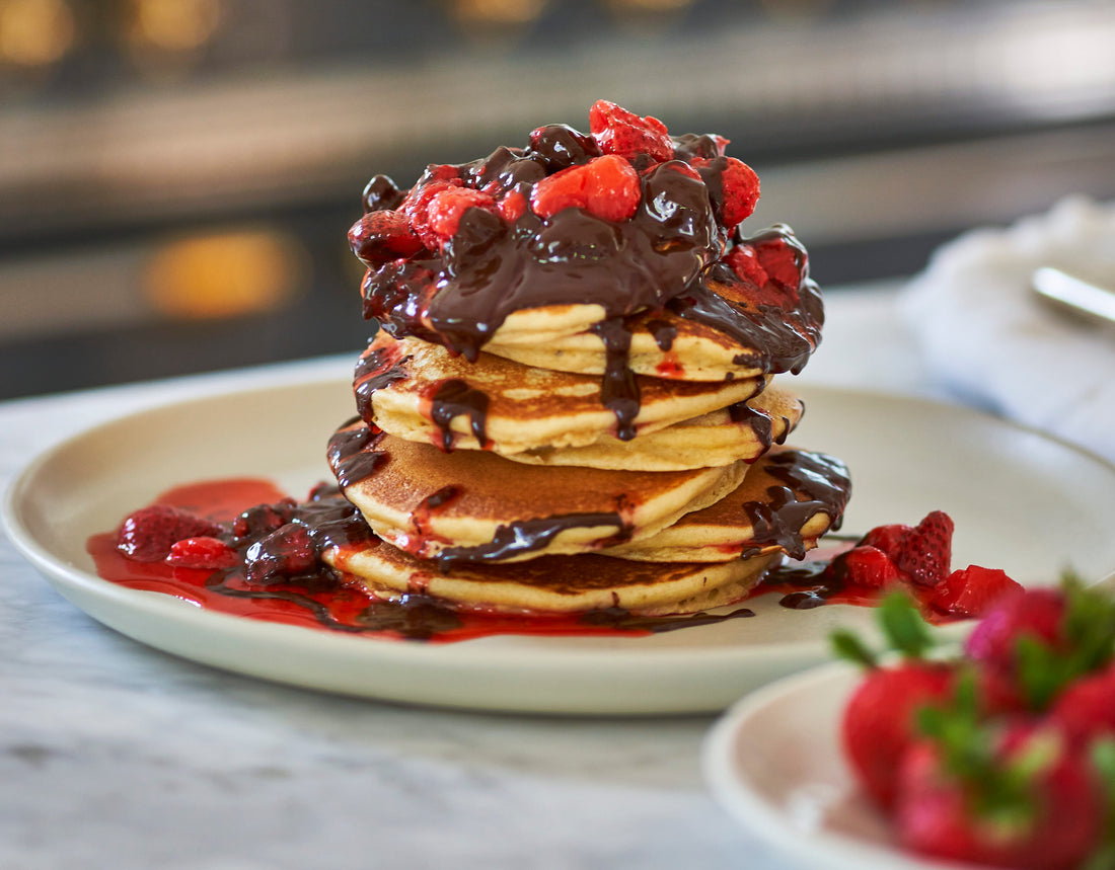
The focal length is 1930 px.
At full length, the pancake at column 554, row 581 measures close to 0.098 meters.
In this image, the depth of the pancake at column 554, row 581 is roughly 0.446 meters.
